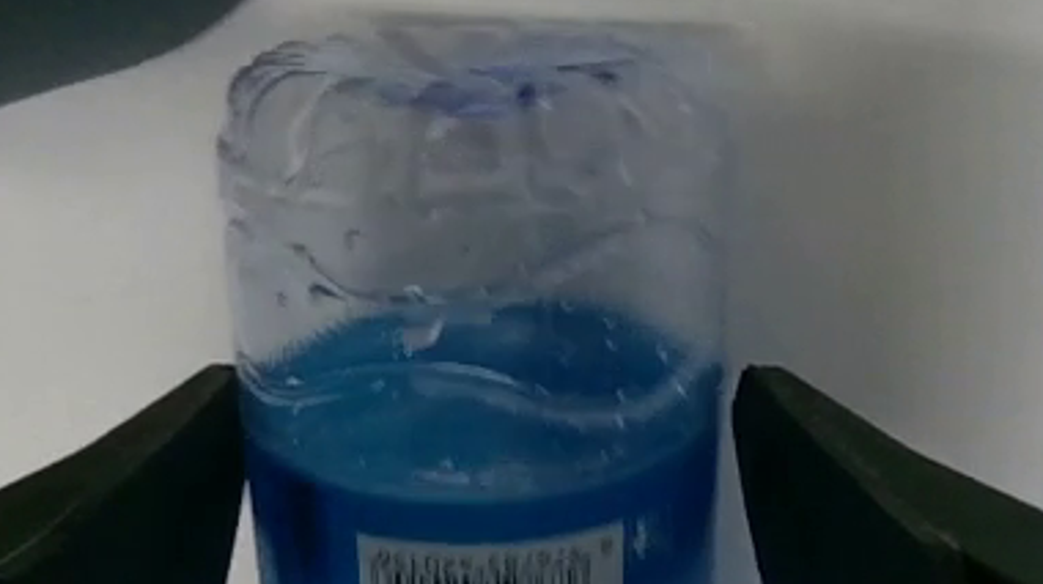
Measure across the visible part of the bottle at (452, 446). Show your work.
Actual size ≈ 5.9 cm
Opposite edges: (248, 446), (717, 446)
Apparent size = 717 − 248 = 469 px
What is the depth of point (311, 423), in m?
0.128
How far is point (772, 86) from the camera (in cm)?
14.9
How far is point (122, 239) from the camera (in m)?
0.207
